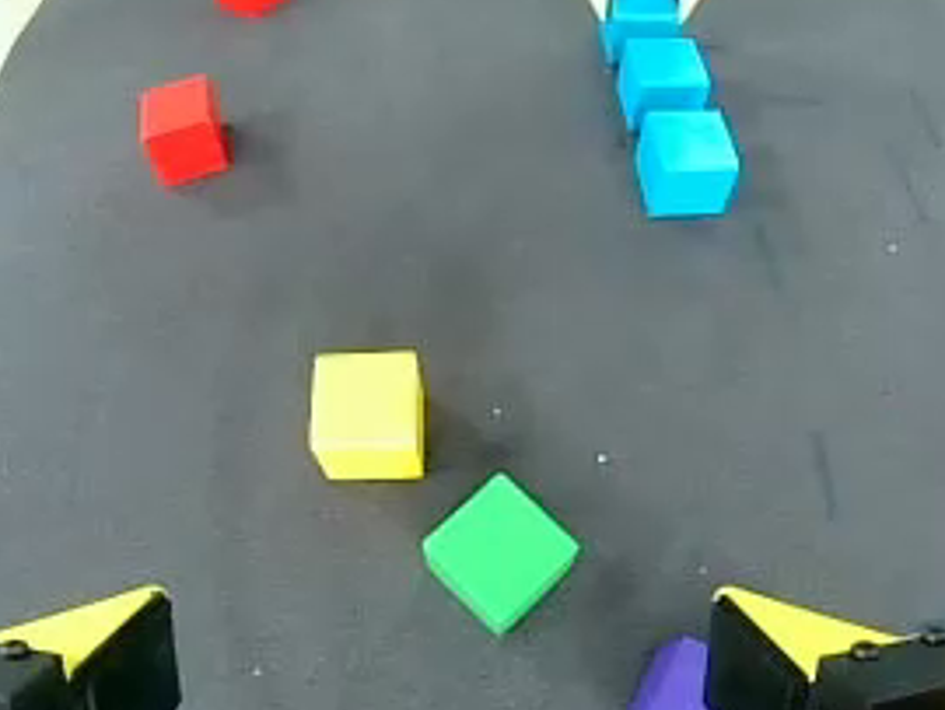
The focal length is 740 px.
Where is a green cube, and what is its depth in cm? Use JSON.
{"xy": [502, 550], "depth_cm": 18.7}
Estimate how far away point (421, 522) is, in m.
0.222
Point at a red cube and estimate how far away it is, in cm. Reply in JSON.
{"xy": [183, 138], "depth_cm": 27.5}
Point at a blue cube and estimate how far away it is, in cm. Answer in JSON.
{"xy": [691, 159], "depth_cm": 25.1}
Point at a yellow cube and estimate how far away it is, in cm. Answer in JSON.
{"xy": [362, 393], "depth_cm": 21.0}
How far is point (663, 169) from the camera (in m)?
0.252
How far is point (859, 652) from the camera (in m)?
0.072
